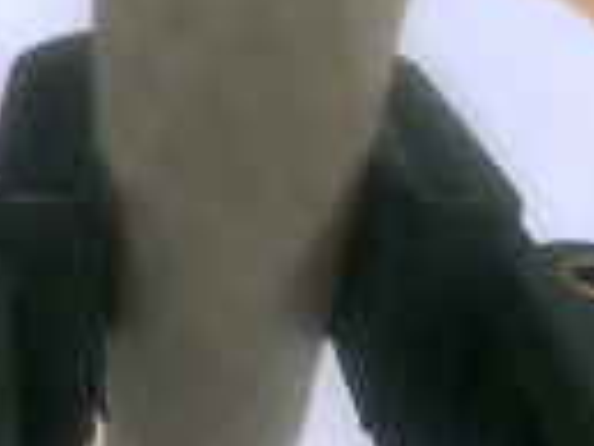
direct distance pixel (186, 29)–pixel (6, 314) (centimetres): 2.3
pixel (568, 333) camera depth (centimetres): 7.1
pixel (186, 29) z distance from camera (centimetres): 6.9
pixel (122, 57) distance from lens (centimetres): 7.4
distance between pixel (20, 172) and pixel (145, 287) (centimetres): 1.6
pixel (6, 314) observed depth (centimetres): 6.7
